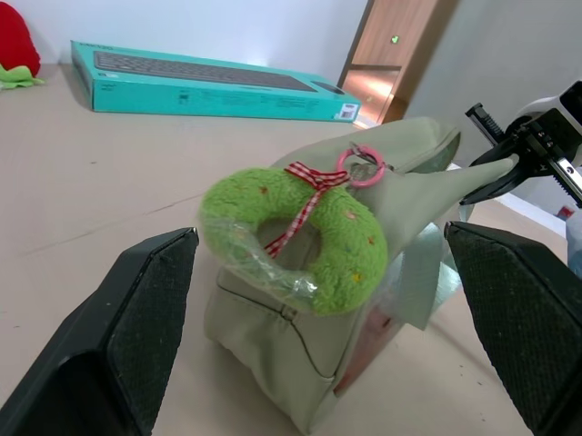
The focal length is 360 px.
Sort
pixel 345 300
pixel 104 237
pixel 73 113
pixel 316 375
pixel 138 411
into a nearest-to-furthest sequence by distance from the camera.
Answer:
pixel 138 411
pixel 345 300
pixel 316 375
pixel 104 237
pixel 73 113

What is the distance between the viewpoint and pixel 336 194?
16.1 cm

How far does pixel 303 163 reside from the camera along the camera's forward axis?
18.3 cm

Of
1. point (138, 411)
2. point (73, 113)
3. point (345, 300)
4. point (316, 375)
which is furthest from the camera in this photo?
point (73, 113)

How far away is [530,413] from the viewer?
2.64 inches

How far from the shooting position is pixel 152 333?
7.0 centimetres

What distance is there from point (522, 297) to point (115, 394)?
3.01 inches

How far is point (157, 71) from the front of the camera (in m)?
0.528

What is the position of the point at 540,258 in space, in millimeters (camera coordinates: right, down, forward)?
(49, 8, 71)

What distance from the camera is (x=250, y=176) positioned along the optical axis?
16.2 centimetres

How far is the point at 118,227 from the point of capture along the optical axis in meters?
0.304

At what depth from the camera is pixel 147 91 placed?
0.484 m

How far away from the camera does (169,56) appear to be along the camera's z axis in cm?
60.6

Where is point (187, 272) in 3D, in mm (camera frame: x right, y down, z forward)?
(-28, 14, 95)

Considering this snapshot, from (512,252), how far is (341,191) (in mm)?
94

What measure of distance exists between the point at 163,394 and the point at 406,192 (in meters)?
0.138

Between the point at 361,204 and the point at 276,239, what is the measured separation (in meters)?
0.041

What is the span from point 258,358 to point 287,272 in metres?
0.074

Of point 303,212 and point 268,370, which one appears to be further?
point 268,370

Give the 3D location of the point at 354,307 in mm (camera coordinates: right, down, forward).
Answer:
(25, 36, 148)

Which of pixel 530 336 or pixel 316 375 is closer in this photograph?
pixel 530 336

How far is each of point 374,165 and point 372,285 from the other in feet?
0.210

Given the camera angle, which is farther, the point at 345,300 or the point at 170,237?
the point at 345,300
